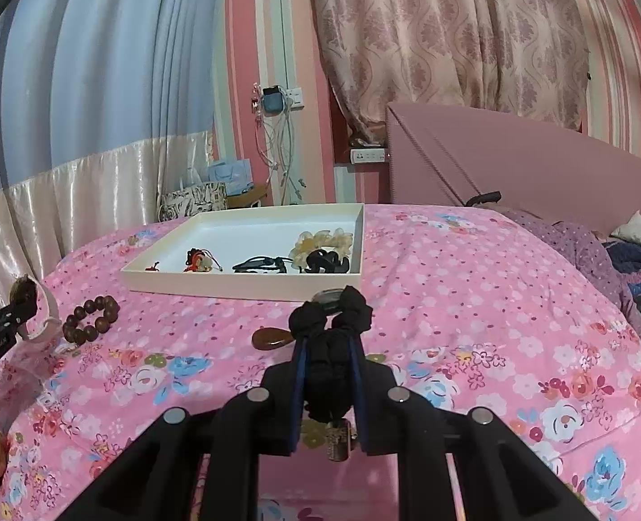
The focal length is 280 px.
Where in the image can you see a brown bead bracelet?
(91, 318)

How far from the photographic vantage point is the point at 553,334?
18.3 cm

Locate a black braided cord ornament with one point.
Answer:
(330, 334)

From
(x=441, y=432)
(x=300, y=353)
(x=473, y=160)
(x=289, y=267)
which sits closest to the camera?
(x=441, y=432)

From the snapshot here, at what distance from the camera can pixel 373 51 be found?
0.862m

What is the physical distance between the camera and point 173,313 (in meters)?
0.278

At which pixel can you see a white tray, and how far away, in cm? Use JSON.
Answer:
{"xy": [240, 287], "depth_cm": 28.9}

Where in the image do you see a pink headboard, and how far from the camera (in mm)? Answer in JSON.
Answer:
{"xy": [505, 163], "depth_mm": 922}

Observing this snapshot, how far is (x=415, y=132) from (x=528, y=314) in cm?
93.2

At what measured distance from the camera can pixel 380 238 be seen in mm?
397

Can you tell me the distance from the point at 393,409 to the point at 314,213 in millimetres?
435

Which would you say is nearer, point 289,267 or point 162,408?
point 162,408

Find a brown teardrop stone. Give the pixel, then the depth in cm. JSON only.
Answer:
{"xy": [273, 337], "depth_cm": 23.1}

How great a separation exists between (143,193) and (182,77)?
21.21 inches

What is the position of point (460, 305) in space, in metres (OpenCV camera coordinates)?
(0.138, 0.044, 0.245)

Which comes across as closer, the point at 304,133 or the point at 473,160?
the point at 473,160

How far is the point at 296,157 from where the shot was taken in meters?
1.144

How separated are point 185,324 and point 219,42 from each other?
4.231 feet

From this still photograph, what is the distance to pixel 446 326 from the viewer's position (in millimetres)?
223

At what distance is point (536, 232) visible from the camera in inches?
27.10

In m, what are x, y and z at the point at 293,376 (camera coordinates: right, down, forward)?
(-0.009, 0.039, 0.088)

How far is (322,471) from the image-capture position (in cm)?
12.2
